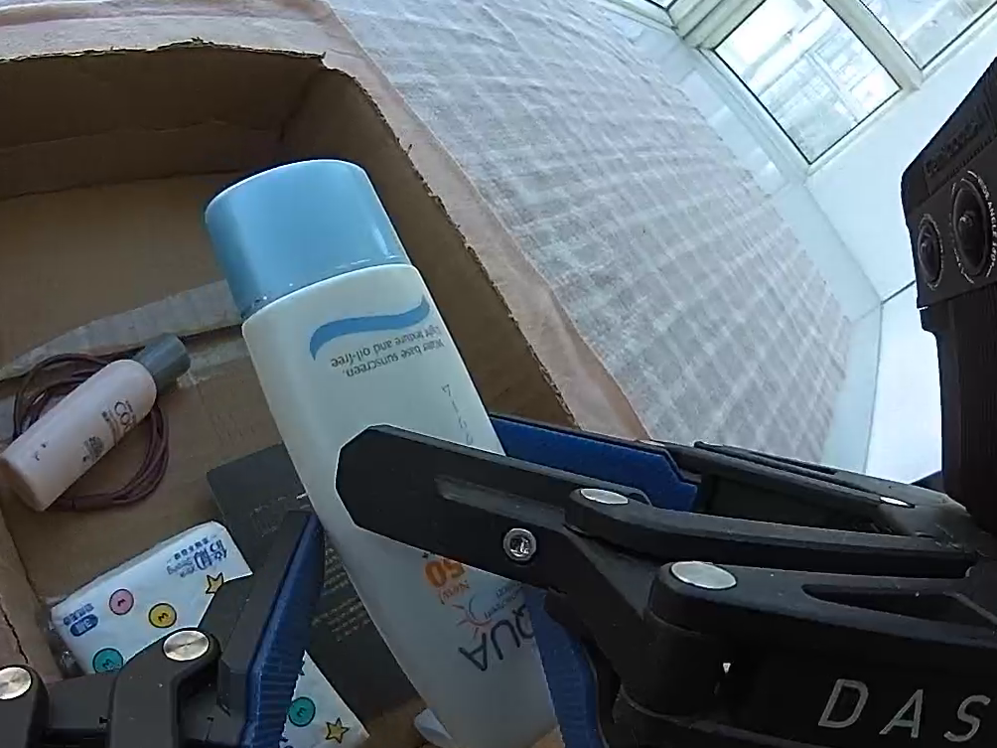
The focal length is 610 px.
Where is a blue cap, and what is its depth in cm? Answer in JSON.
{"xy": [297, 225], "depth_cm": 12.2}
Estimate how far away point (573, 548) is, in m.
0.08
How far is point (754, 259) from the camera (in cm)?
60.0
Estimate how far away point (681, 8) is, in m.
1.12
